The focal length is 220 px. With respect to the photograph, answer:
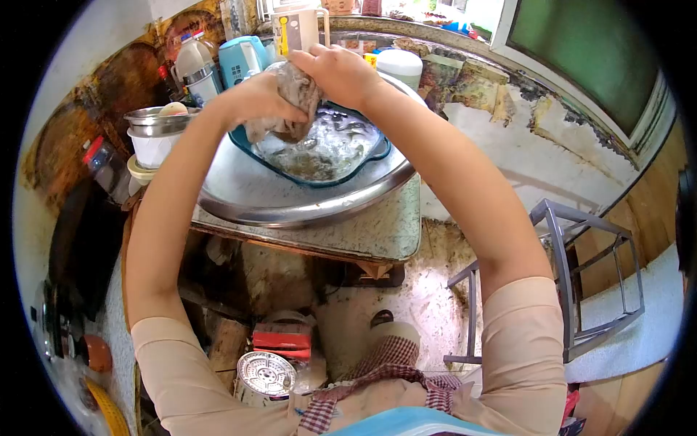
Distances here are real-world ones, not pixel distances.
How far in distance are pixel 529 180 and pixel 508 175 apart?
121mm

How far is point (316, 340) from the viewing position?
880mm

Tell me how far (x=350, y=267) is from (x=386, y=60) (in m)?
0.78

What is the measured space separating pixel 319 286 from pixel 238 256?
1.531ft

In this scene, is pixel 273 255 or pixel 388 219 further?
pixel 273 255

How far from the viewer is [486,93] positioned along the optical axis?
0.53 metres

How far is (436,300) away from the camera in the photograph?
98.9cm

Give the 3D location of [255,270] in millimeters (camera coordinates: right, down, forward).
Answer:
(-503, 249, 1052)

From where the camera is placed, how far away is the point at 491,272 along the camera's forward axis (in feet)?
0.56

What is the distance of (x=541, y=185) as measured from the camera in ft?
2.51

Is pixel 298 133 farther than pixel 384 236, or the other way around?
pixel 384 236

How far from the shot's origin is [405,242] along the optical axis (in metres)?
0.34

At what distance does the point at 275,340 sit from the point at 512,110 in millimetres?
1118

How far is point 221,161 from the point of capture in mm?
314

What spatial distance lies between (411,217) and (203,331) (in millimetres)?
806

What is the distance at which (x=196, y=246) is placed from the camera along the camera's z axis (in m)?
0.86

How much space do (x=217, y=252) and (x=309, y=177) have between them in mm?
822

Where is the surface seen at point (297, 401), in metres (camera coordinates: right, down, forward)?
(-0.068, 0.219, 0.201)

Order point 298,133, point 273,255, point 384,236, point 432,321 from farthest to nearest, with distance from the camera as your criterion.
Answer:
point 273,255, point 432,321, point 384,236, point 298,133

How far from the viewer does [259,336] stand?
62.2 cm

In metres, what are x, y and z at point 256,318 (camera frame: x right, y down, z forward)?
(-0.407, 0.404, 0.813)

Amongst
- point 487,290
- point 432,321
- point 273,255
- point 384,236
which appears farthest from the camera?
point 273,255

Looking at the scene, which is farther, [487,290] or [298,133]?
[298,133]
